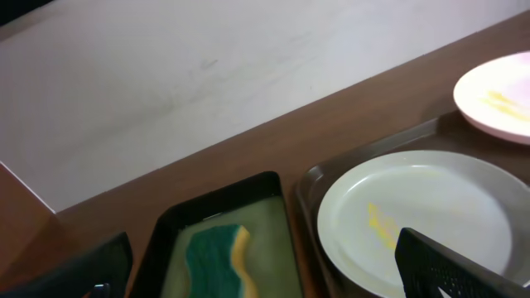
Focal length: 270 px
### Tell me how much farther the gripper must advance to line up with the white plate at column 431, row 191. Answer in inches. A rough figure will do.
I'd say 7 inches.

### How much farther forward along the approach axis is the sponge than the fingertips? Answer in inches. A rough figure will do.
Around 4 inches to go.

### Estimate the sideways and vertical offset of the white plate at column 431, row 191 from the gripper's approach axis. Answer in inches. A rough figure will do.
Move the gripper 7 inches right and 4 inches down.

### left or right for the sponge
Left, I think.

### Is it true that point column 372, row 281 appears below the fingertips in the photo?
Yes.

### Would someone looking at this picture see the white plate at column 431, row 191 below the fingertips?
No.

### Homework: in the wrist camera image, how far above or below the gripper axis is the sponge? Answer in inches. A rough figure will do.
That's 6 inches down, gripper frame.

